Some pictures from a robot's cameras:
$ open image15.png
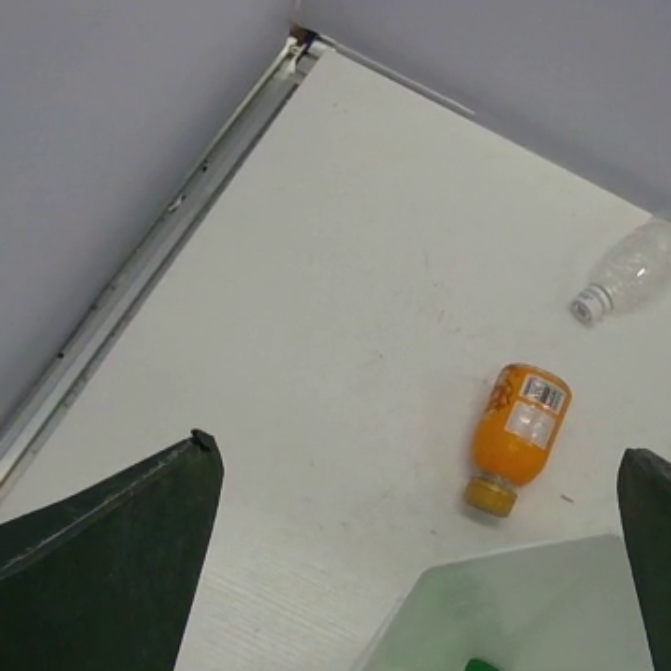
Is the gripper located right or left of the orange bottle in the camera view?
left
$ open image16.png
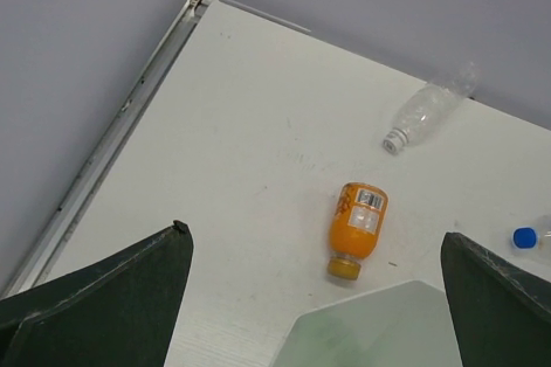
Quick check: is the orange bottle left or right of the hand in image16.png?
right
